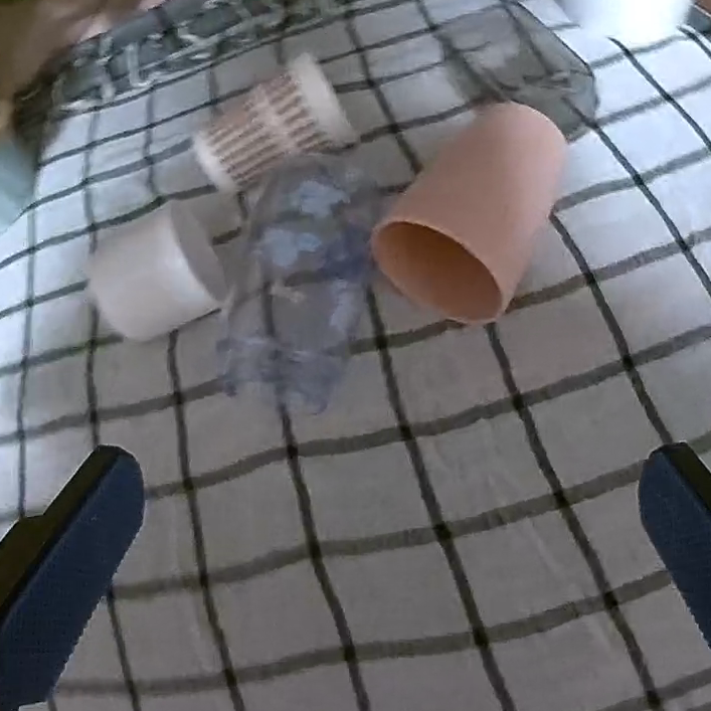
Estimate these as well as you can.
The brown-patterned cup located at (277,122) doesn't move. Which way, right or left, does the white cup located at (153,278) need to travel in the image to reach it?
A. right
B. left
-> A
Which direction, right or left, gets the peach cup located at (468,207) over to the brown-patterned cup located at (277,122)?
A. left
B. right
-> A
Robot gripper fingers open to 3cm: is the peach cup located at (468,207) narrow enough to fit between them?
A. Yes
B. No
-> B
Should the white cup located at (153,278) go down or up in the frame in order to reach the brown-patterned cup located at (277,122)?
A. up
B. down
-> A
